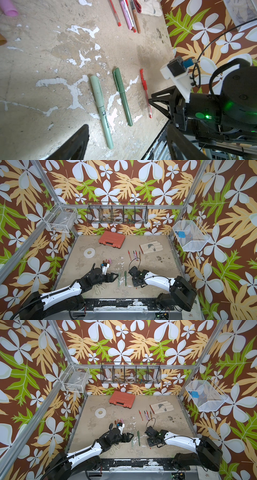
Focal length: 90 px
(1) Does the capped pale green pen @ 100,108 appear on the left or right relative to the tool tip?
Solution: left
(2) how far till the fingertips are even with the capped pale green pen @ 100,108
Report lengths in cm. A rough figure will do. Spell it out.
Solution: seven centimetres
